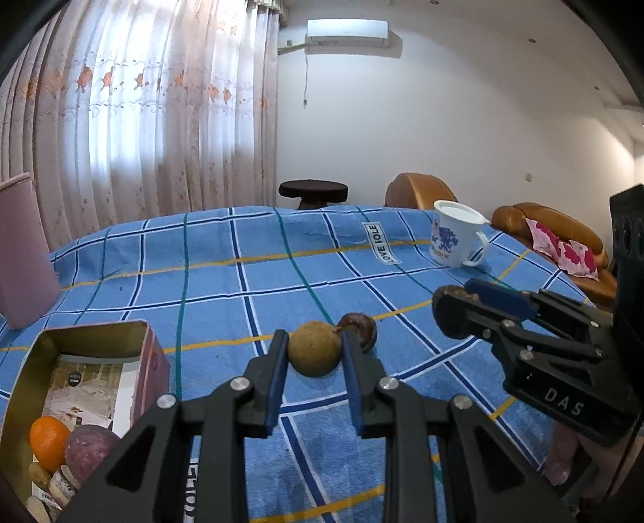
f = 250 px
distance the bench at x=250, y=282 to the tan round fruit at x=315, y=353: 22.4 centimetres
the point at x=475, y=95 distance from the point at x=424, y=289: 272.6 centimetres
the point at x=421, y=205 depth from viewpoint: 119.8 centimetres
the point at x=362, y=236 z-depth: 40.4 centimetres
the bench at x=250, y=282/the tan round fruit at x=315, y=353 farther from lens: the bench
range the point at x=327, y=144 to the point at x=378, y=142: 51.1 centimetres
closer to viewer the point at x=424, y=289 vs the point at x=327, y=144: the point at x=424, y=289
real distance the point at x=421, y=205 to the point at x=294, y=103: 179.5 centimetres
